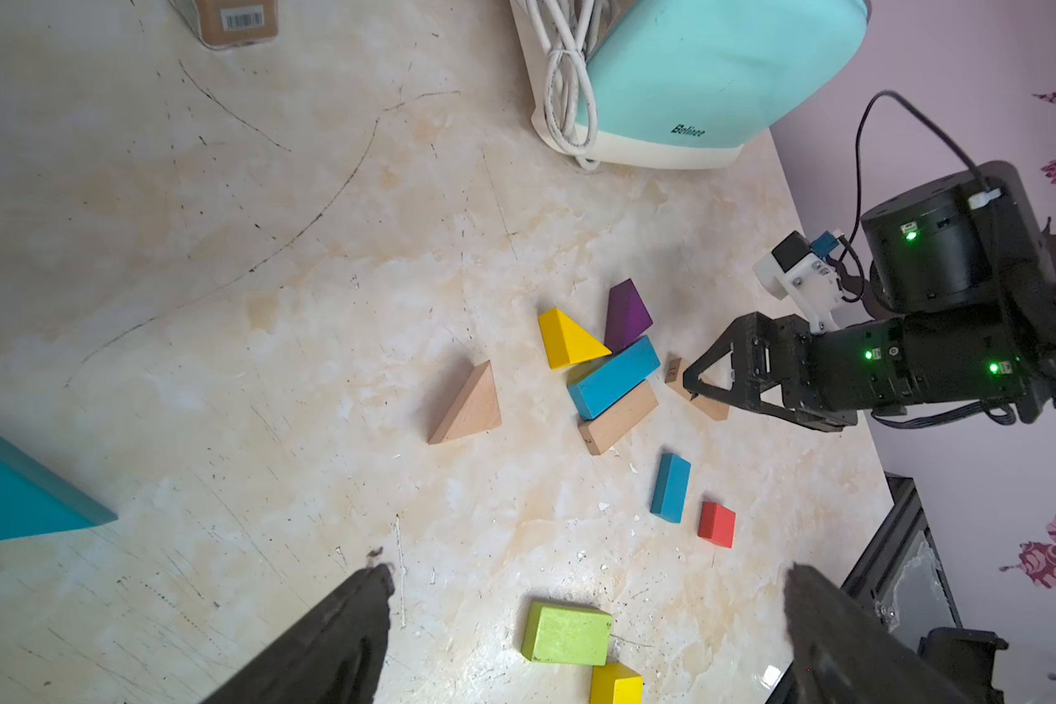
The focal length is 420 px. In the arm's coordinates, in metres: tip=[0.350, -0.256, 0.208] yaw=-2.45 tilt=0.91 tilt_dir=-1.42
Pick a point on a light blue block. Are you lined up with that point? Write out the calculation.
Light blue block: pixel (619, 376)
Spot straight below the gripper: (399, 525)
Gap right in the image ≈ 0.156 m
Gap up in the image ≈ 0.101 m
Image right, in the arm's axes = (cos(yaw), sin(yaw)) = (cos(-2.45), sin(-2.45)) = (-0.770, -0.638)
Image up, in the arm's axes = (-sin(yaw), cos(yaw)) = (0.638, -0.770)
Move = gap right × image right + gap up × image up = 0.156 × (-0.770, -0.638) + 0.101 × (0.638, -0.770) = (-0.056, -0.177) m
New position = tip + move = (0.350, -0.256) + (-0.056, -0.177) = (0.294, -0.433) m
Length of the move = √((-0.056)² + (-0.177)²) = 0.186 m
Lined up (within 0.02 m)? 0.186 ≥ 0.02, so no
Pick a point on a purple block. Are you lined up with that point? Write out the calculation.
Purple block: pixel (627, 324)
Spot straight below the gripper: (399, 525)
Gap right in the image ≈ 0.158 m
Gap up in the image ≈ 0.141 m
Image right, in the arm's axes = (cos(yaw), sin(yaw)) = (cos(-2.45), sin(-2.45)) = (-0.770, -0.638)
Image up, in the arm's axes = (-sin(yaw), cos(yaw)) = (0.638, -0.770)
Move = gap right × image right + gap up × image up = 0.158 × (-0.770, -0.638) + 0.141 × (0.638, -0.770) = (-0.032, -0.209) m
New position = tip + move = (0.350, -0.256) + (-0.032, -0.209) = (0.318, -0.465) m
Length of the move = √((-0.032)² + (-0.209)²) = 0.211 m
Lined up (within 0.02 m)? 0.211 ≥ 0.02, so no
